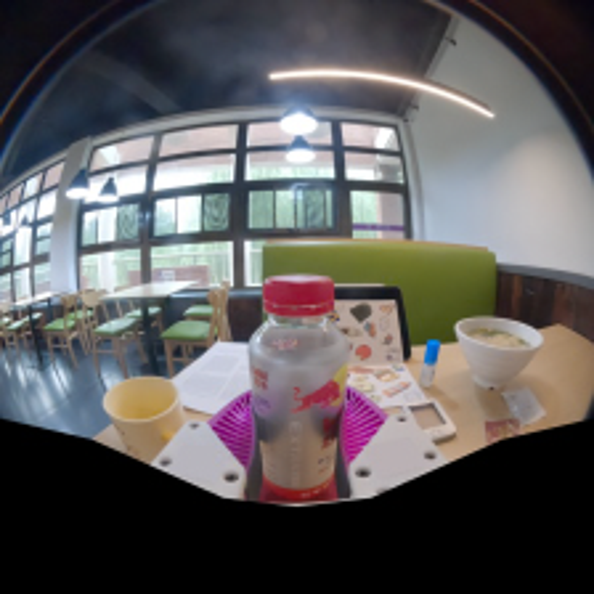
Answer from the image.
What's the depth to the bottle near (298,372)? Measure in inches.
It's about 3.7 inches away.
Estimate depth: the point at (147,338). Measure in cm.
175.8 centimeters or so.
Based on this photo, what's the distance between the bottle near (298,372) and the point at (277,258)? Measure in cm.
Around 98.7 centimeters, point to point.
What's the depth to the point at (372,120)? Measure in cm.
It's about 253.9 centimeters away.
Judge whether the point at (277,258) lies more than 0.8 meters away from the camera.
yes
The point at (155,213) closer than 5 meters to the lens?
yes
